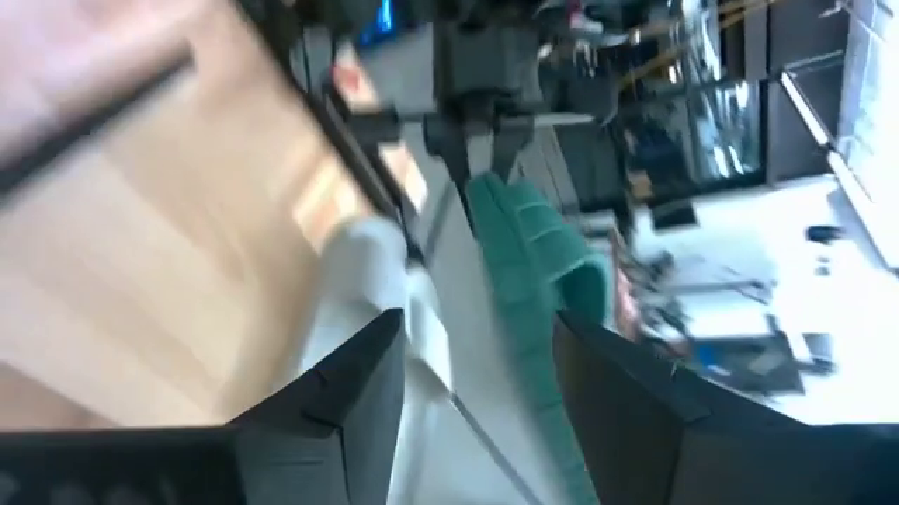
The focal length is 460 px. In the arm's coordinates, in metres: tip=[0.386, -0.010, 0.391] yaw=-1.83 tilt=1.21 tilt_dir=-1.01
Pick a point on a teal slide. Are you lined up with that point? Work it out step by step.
Teal slide: at (541, 260)
Spot straight below the gripper: (13, 381)
Offset right in the image ≈ 0.105 m
Offset up in the image ≈ 0.056 m
Image right, in the arm's axes = (cos(yaw), sin(yaw)) = (cos(-1.83), sin(-1.83)) = (-0.256, -0.967)
Image up, in the arm's axes = (-sin(yaw), cos(yaw)) = (0.967, -0.256)
Move = offset right * image right + offset up * image up = 0.105 * (-0.256, -0.967) + 0.056 * (0.967, -0.256) = (0.027, -0.116) m
New position = tip + move = (0.386, -0.010) + (0.027, -0.116) = (0.413, -0.126) m
Length of the move = sqrt(0.027^2 + (-0.116)^2) = 0.119 m
Lined up (within 0.02 m)? 0.119 >= 0.02, so no
